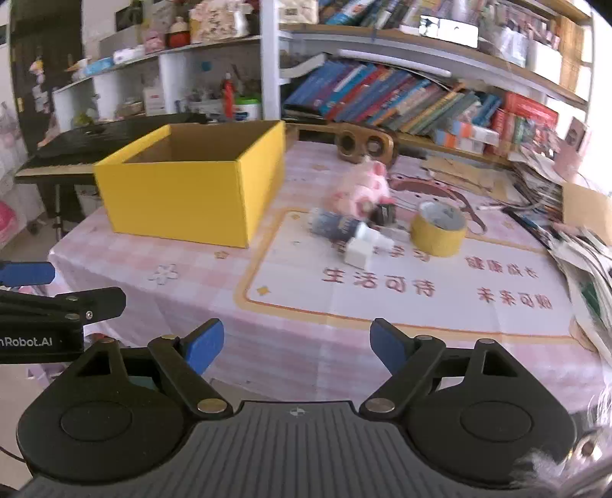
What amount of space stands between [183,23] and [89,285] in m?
0.807

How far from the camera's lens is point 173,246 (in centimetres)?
35.9

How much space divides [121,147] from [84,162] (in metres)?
0.135

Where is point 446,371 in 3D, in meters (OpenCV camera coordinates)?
(0.047, 0.036, 0.075)

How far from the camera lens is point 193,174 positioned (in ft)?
0.982

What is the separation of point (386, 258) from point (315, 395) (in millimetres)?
185

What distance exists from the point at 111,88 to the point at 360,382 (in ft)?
4.388

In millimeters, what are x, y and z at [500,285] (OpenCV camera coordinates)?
(270, 41, 303)

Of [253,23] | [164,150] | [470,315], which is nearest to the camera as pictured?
[470,315]

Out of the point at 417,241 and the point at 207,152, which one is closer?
the point at 417,241

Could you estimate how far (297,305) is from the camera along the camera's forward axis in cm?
28.6

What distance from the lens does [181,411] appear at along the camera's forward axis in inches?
2.07

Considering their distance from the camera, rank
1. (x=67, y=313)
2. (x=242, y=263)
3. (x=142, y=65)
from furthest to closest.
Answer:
(x=142, y=65) → (x=242, y=263) → (x=67, y=313)

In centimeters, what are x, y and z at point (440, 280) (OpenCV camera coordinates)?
(17.5, 3.1, 31.4)

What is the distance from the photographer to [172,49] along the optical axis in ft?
2.219

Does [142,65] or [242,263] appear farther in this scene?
[142,65]

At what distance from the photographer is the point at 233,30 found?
21.95 inches

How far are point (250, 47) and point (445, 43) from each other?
673 millimetres

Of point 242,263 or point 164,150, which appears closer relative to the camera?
point 242,263

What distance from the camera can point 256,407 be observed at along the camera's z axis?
0.184 feet

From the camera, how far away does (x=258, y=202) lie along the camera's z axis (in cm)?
37.4

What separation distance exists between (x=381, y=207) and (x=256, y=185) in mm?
163

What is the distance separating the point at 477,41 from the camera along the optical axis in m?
0.433
